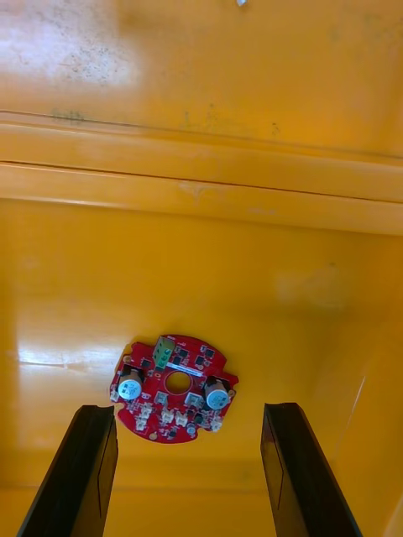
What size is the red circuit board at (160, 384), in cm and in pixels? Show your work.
True size ≈ 9.2 cm
Edge pixels: (116, 369), (228, 409)
Size in pixels = √((228 − 116)² + (409 − 369)²) = 119 px
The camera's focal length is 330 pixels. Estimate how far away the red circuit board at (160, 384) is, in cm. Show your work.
Distance from the camera = focal length × true size ÷ size in pixels = 330 × 9.2 ÷ 119 = 25.5 cm
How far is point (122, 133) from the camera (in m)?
0.19
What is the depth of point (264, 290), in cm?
23.2
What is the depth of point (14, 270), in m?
0.22
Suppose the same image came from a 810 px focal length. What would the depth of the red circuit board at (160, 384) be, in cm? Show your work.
Distance from the camera = focal length × true size ÷ size in pixels = 810 × 9.2 ÷ 119 = 62.6 cm
